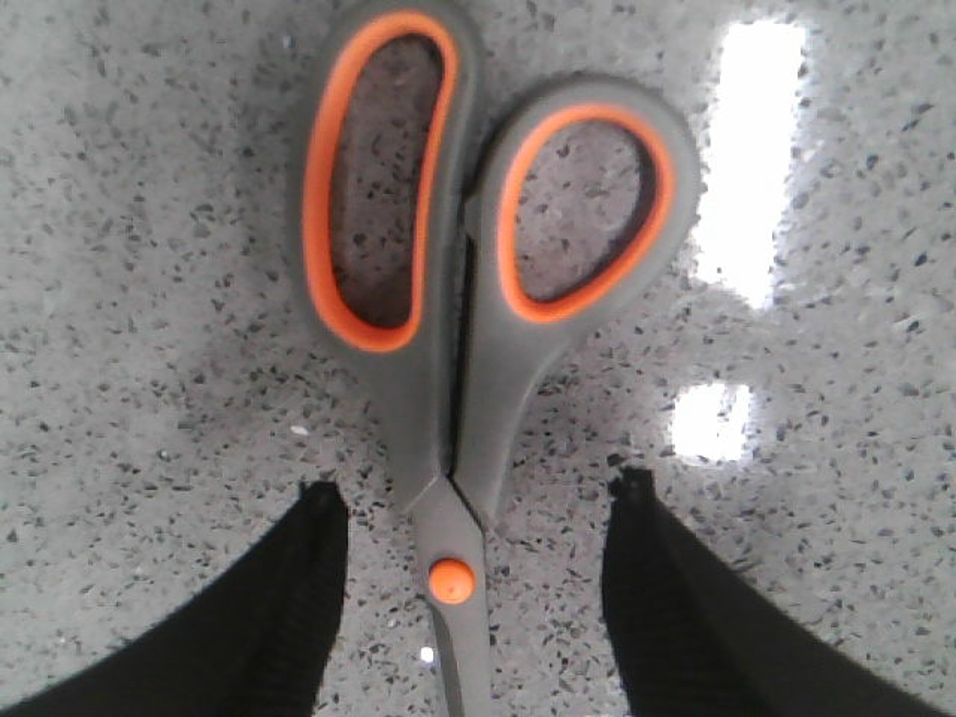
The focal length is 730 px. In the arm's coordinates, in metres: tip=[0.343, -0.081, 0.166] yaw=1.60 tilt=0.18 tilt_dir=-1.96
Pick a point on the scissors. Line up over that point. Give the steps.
Scissors: pixel (450, 451)
Spot straight below the gripper: (506, 430)
Gap right in the picture: about -0.011 m
Gap up in the picture: about -0.006 m
Picture right, in the arm's axes = (cos(yaw), sin(yaw)) = (cos(1.60), sin(1.60)) = (-0.029, 1.000)
Picture up, in the arm's axes = (-sin(yaw), cos(yaw)) = (-1.000, -0.029)
Move = gap right * picture right + gap up * picture up = -0.011 * (-0.029, 1.000) + (-0.006) * (-1.000, -0.029) = (0.006, -0.011) m
Target = tip + move = (0.343, -0.081) + (0.006, -0.011) = (0.349, -0.092) m
Distance to move = sqrt(0.006^2 + (-0.011)^2) = 0.013 m
Lined up already (within 0.02 m)? 0.013 < 0.02, so yes
